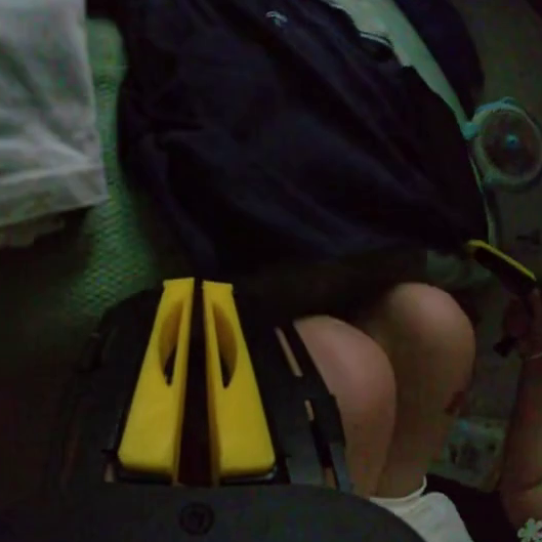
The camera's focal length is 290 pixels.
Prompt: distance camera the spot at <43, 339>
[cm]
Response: Approximately 25.7 cm.

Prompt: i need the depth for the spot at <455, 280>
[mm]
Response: It's roughly 858 mm from the lens.

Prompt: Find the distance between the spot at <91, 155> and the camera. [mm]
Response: That's 234 mm.

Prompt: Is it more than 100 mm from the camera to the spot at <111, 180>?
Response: yep

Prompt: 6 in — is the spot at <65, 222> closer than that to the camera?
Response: nope

